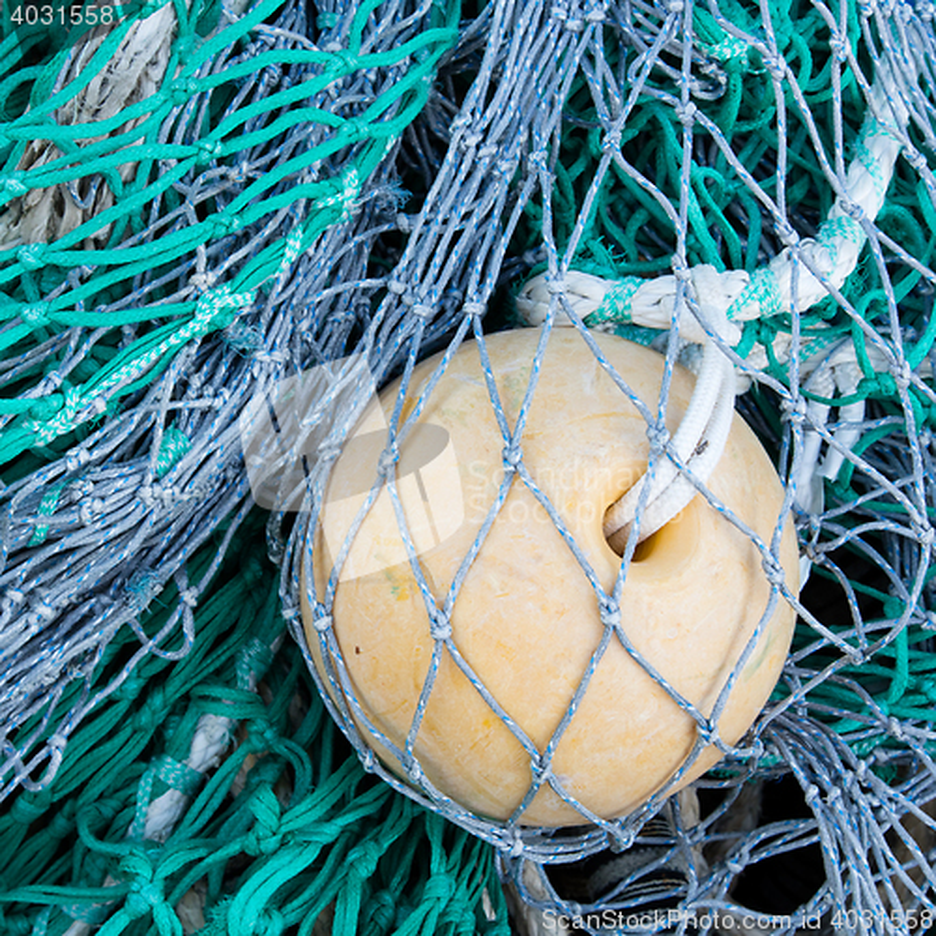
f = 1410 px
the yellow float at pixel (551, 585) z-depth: 21.6 in.
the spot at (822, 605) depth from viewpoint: 30.9 in.
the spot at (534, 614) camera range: 21.6 in.
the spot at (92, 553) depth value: 23.3 in.
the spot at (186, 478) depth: 23.2 in.
